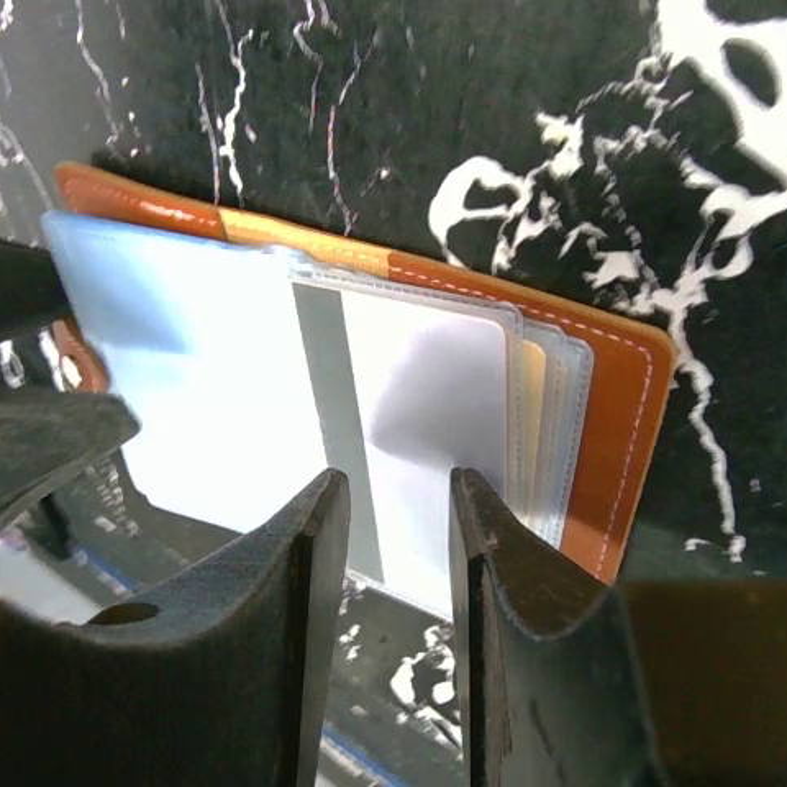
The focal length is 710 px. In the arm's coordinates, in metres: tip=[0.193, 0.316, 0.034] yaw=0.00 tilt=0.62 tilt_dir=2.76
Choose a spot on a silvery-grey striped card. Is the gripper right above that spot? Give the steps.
Silvery-grey striped card: pixel (441, 377)
Going straight down, the gripper lands at: (426, 452)
Error right in the picture ≈ 0.003 m
Error up in the picture ≈ 0.021 m
Picture right, in the arm's axes = (cos(yaw), sin(yaw)) = (cos(0.00), sin(0.00)) = (1.000, 0.000)
Picture up, in the arm's axes = (-sin(yaw), cos(yaw)) = (0.000, 1.000)
Move = error right × picture right + error up × picture up = 0.003 × (1.000, 0.000) + 0.021 × (0.000, 1.000) = (0.003, 0.021) m
New position = tip + move = (0.193, 0.316) + (0.003, 0.021) = (0.196, 0.337) m
Length of the move = √(0.003² + 0.021²) = 0.021 m
Lined up (within 0.02 m)? 0.021 ≥ 0.02, so no
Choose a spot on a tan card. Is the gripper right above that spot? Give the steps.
Tan card: pixel (532, 410)
Going straight down, the gripper lands at: (426, 452)
Error right in the picture ≈ 0.022 m
Error up in the picture ≈ 0.018 m
Picture right, in the arm's axes = (cos(yaw), sin(yaw)) = (cos(0.00), sin(0.00)) = (1.000, 0.000)
Picture up, in the arm's axes = (-sin(yaw), cos(yaw)) = (0.000, 1.000)
Move = error right × picture right + error up × picture up = 0.022 × (1.000, 0.000) + 0.018 × (0.000, 1.000) = (0.022, 0.018) m
New position = tip + move = (0.193, 0.316) + (0.022, 0.018) = (0.215, 0.334) m
Length of the move = √(0.022² + 0.018²) = 0.028 m
Lined up (within 0.02 m)? 0.028 ≥ 0.02, so no
